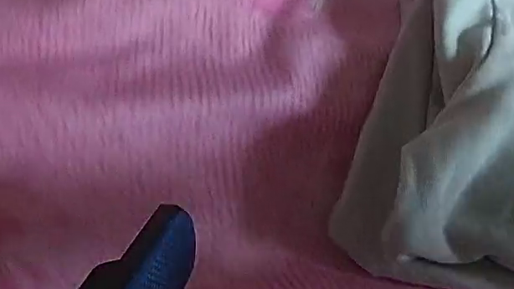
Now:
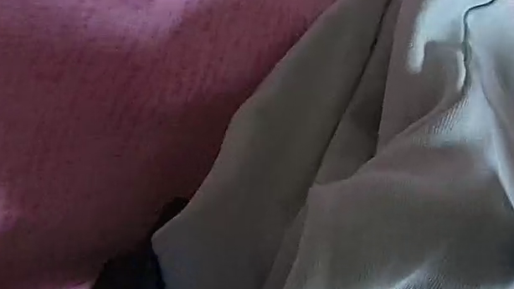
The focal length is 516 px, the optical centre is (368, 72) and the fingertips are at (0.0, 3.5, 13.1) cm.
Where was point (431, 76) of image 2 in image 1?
[465, 55]
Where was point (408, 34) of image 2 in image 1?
[442, 37]
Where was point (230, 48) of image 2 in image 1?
[350, 91]
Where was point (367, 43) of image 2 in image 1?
[424, 48]
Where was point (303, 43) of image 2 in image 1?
[389, 66]
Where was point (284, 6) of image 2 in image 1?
[371, 49]
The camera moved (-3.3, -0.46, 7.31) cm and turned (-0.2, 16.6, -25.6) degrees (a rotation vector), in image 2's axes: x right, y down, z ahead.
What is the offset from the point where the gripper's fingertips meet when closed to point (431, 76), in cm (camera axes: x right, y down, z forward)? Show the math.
In image 1: (465, 55)
Lens distortion: small
Corrected for the turn = (465, 55) rotated by (0.2, -16.6, 25.6) degrees = (317, 64)
Disparity in x = 317 - 431 = -114 px
Pixels from centre = 317 - 368 = -51 px
Depth = (focal length * move right - pixels from centre * move ahead) / disparity = (516 * (-3.3) - (-51) * 7.31) / (-114) = (-1702.8 - (-372.81)) / (-114) = -1329.99 / (-114) = 11.7 cm
Right of the camera = (x - centre x) * depth / focal length = (431 - 368) * 11.7 / 516 = 1.4 cm
Down from the camera = (y - centre y) * depth / focal length = (76 - 72) * 11.7 / 516 = 0.1 cm
Offset = (right, down, depth) - fingertips = (1.4, 0.1, 11.7) - (0.0, 3.5, 13.1) = (1.4, -3.4, -1.4) cm
Is that point where the fingertips would close? no
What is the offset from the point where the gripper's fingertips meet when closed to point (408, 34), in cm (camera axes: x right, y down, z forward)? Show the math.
In image 1: (442, 37)
Lens distortion: small
Corrected for the turn = (442, 37) rotated by (0.2, -16.6, 25.6) degrees = (305, 38)
Disparity in x = 305 - 408 = -103 px
Pixels from centre = 305 - 368 = -63 px
Depth = (focal length * move right - pixels from centre * move ahead) / disparity = (516 * (-3.3) - (-63) * 7.31) / (-103) = (-1702.8 - (-460.53)) / (-103) = -1242.27 / (-103) = 12.1 cm
Right of the camera = (x - centre x) * depth / focal length = (408 - 368) * 12.1 / 516 = 0.9 cm
Down from the camera = (y - centre y) * depth / focal length = (34 - 72) * 12.1 / 516 = -0.9 cm
Offset = (right, down, depth) - fingertips = (0.9, -0.9, 12.1) - (0.0, 3.5, 13.1) = (0.9, -4.4, -1.0) cm
Is that point where the fingertips would close? no
